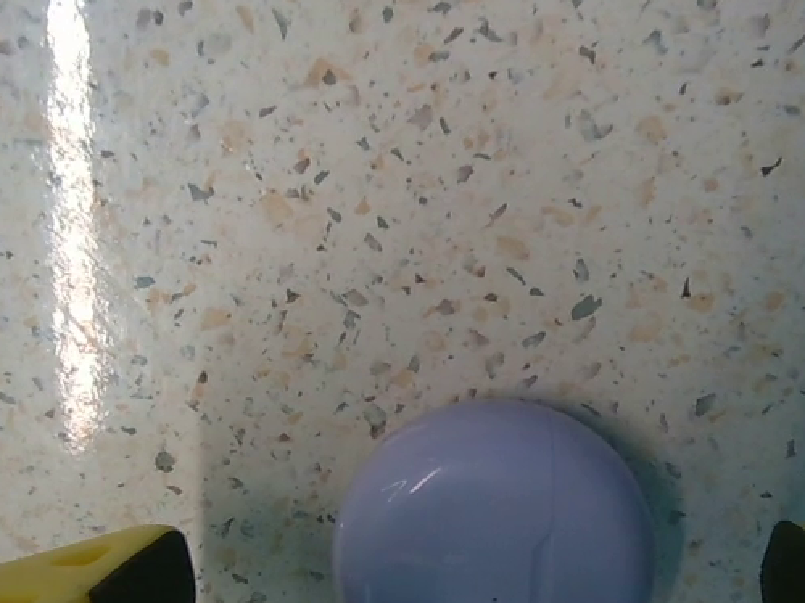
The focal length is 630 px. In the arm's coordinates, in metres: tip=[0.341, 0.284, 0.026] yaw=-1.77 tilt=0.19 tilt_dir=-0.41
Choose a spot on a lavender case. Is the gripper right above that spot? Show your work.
Lavender case: pixel (496, 568)
Spot straight below the gripper: (477, 555)
Offset right in the image ~ 0.003 m
Offset up in the image ~ 0.001 m
Image right, in the arm's axes = (cos(yaw), sin(yaw)) = (cos(-1.77), sin(-1.77)) = (-0.198, -0.980)
Image up, in the arm's axes = (-sin(yaw), cos(yaw)) = (0.980, -0.198)
Move = offset right * image right + offset up * image up = 0.003 * (-0.198, -0.980) + 0.001 * (0.980, -0.198) = (0.000, -0.003) m
Goal = tip + move = (0.341, 0.284) + (0.000, -0.003) = (0.341, 0.281) m
Distance to move = sqrt(0.000**2 + (-0.003)**2) = 0.003 m
Lined up (within 0.02 m)? 0.003 < 0.02, so yes
